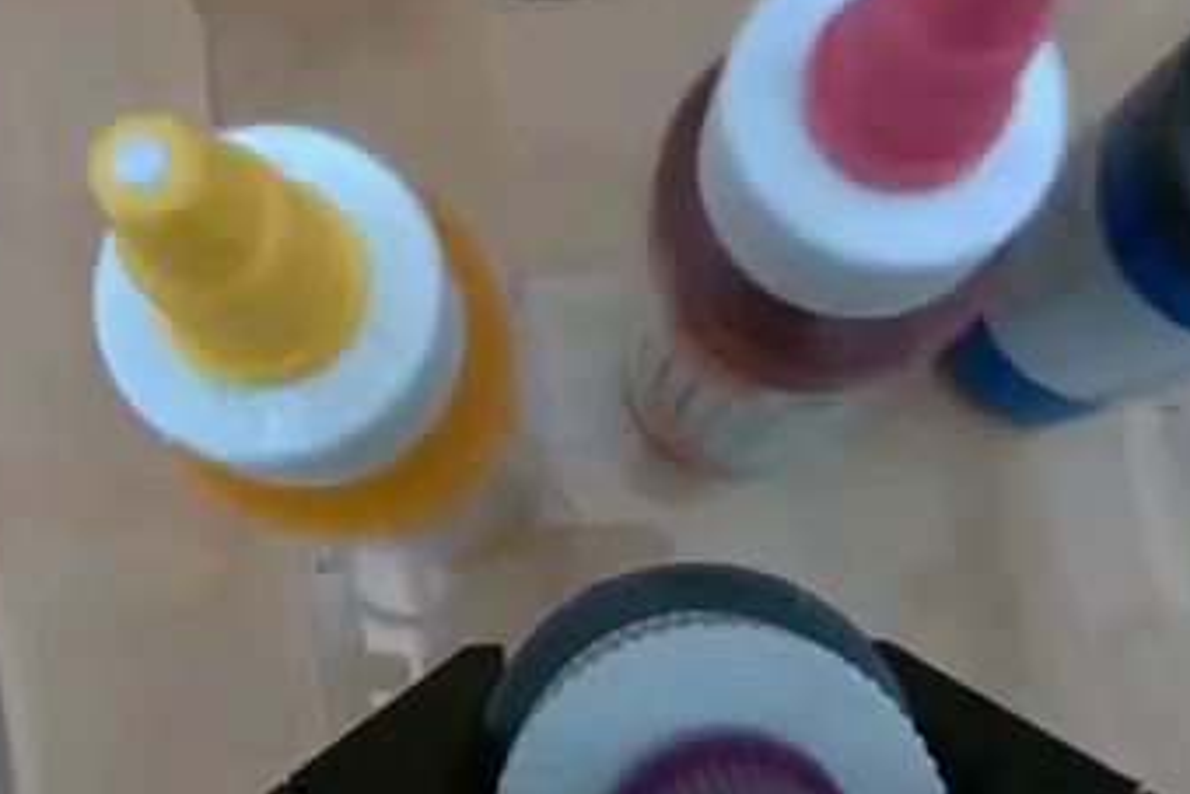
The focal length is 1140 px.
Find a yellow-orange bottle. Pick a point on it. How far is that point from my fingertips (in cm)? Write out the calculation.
Where the fingertips would meet: pixel (679, 684), depth ≈ 11.0 cm
Yellow-orange bottle: pixel (302, 313), depth ≈ 8.1 cm
Ahead = object depth - fingertip depth = 8.1 - 11.0 = -2.9 cm
Right of the fingertips ≈ -2.9 cm
Down from the fingertips ≈ -3.1 cm
Straight-line distance = sqrt(ahead^2 + right^2 + down^2) = sqrt((-2.9)^2 + (-2.9)^2 + (-3.1)^2) = 5.1 cm
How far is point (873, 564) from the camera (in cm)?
18.6
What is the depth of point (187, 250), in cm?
7.1
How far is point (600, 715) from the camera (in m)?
0.07
